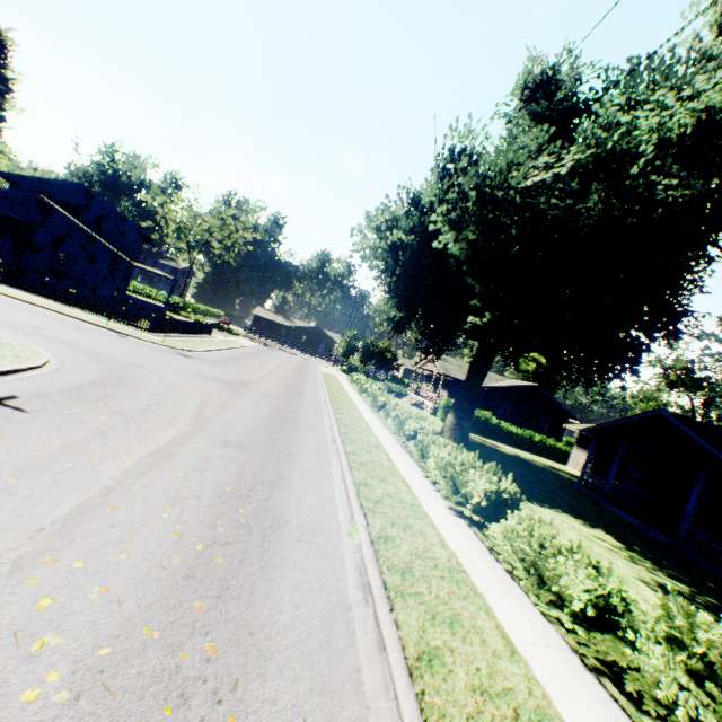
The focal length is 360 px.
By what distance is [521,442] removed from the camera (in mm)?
34844

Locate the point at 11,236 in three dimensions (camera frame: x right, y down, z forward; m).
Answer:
(-25.66, -9.16, 26.53)

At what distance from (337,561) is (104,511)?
355 centimetres

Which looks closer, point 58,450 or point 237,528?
point 237,528

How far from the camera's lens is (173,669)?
3.32 m

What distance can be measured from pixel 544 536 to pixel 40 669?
8243 millimetres

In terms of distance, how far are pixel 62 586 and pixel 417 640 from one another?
4121 mm

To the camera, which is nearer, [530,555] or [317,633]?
[317,633]

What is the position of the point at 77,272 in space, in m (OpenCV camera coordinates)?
(-22.45, -7.01, 28.56)

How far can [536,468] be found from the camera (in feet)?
82.7

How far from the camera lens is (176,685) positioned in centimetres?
320

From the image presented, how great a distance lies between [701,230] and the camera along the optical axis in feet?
44.8

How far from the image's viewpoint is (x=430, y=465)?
1280 centimetres

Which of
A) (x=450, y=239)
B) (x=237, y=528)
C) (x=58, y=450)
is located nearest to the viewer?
(x=237, y=528)

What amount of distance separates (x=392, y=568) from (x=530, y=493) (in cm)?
1283

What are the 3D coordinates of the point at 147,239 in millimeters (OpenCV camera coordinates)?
(-25501, -14466, 43062)

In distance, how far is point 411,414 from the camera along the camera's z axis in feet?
61.9

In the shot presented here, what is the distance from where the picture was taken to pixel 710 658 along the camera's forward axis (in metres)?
4.73

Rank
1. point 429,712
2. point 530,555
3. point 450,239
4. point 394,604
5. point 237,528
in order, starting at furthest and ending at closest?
point 450,239
point 530,555
point 237,528
point 394,604
point 429,712

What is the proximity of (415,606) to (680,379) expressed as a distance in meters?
65.3

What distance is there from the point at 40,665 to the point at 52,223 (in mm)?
34594

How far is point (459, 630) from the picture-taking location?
511cm

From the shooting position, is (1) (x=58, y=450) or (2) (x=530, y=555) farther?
(2) (x=530, y=555)
